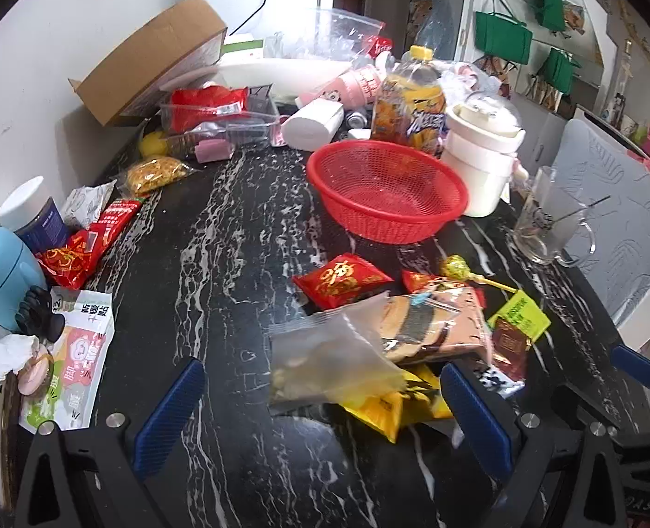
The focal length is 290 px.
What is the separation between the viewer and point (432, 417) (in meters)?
0.131

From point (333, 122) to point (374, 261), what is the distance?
0.945 feet

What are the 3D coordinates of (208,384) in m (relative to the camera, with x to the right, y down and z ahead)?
(-0.082, 0.085, 0.177)

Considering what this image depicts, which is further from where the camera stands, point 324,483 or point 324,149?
point 324,149

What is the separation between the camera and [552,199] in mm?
240

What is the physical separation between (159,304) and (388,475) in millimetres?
225

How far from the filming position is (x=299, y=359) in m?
0.158

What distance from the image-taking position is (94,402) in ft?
0.479

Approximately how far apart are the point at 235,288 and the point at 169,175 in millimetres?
233

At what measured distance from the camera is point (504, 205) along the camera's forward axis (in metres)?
0.391

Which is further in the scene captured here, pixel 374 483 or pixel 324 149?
pixel 324 149

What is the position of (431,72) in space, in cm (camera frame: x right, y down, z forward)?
(14.5, -26.2, 30.3)

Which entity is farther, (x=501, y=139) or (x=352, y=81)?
(x=352, y=81)

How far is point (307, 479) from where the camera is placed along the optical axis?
0.138 metres

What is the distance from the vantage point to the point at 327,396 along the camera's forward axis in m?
0.150

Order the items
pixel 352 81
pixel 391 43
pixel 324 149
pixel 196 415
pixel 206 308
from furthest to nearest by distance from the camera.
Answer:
pixel 391 43, pixel 352 81, pixel 324 149, pixel 206 308, pixel 196 415

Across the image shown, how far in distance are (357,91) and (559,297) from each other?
19.61 inches

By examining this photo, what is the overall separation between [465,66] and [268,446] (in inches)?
30.89

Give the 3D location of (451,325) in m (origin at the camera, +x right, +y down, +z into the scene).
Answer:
(0.089, 0.043, 0.183)

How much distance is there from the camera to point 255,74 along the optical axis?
0.484 metres

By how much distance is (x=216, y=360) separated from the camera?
190 millimetres

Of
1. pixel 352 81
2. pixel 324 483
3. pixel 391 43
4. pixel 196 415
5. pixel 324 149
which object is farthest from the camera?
pixel 391 43

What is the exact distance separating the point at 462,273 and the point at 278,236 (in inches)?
7.31
